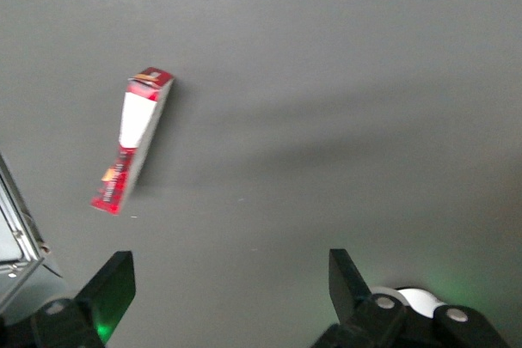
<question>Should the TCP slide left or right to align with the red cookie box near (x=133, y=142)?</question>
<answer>Left</answer>
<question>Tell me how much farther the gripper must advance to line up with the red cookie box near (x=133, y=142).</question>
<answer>30.6 centimeters</answer>
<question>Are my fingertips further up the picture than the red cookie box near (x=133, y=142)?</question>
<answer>No</answer>
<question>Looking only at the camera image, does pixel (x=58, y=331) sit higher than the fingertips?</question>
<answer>No</answer>
